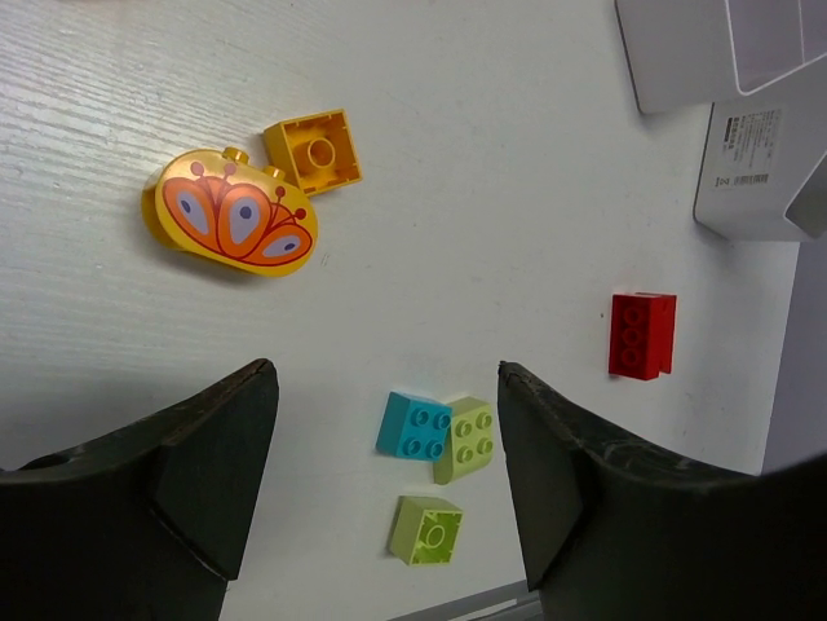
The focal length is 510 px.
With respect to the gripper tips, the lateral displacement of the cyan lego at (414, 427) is 0.01 m to the right.
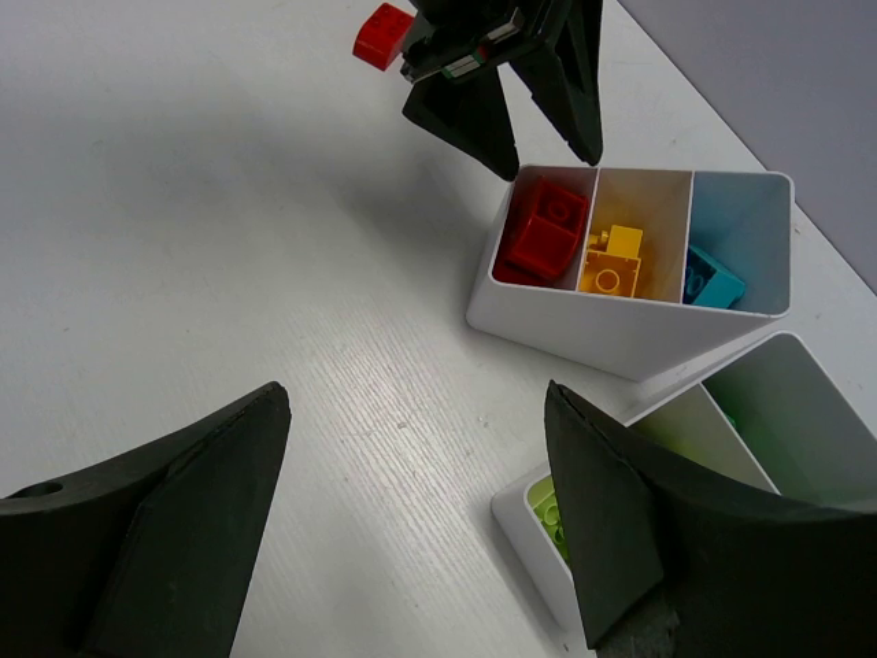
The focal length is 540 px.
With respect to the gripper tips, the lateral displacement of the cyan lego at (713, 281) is 0.16 m to the right.
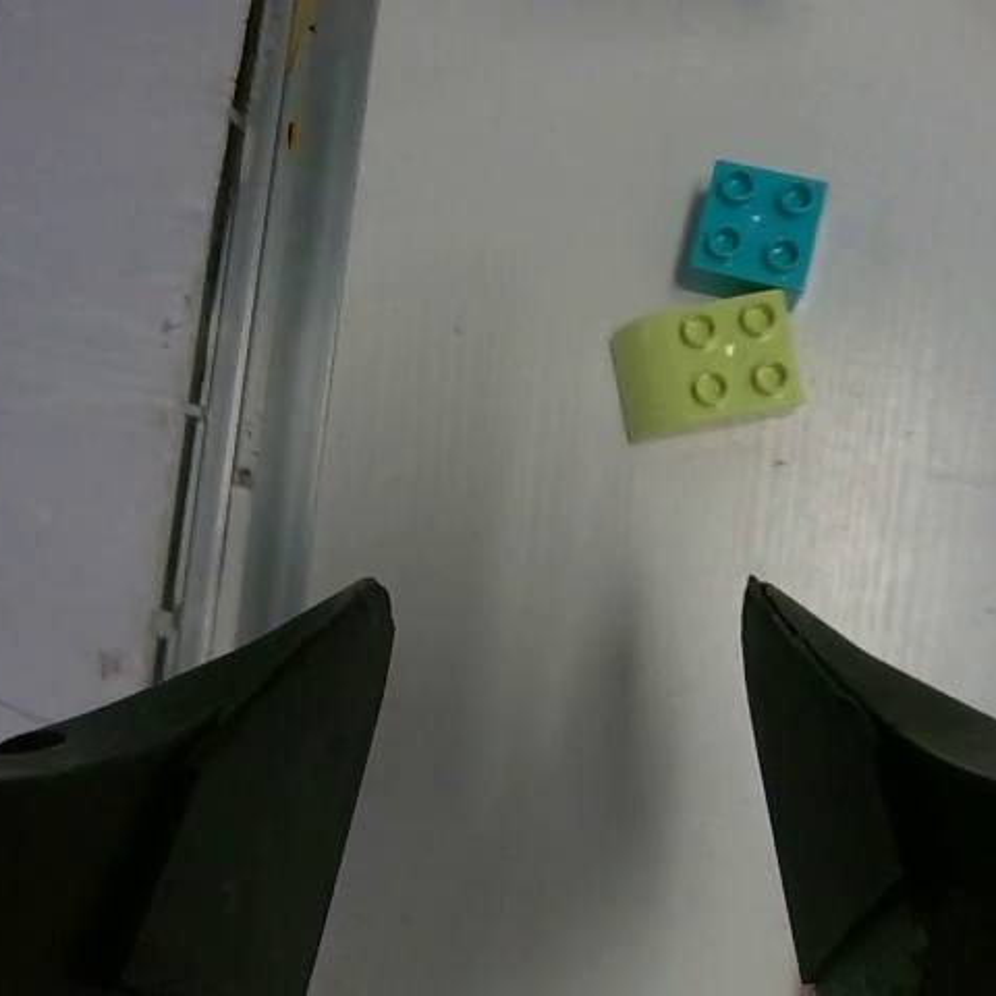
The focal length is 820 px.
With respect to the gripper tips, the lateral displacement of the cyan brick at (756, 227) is 0.05 m to the right.
